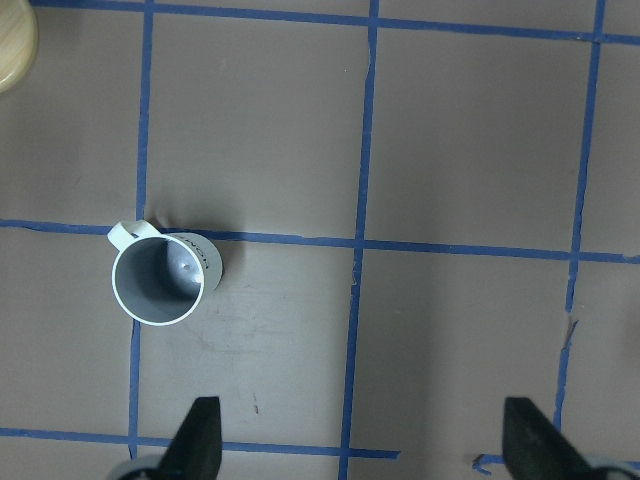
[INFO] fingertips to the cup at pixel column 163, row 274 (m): 0.41
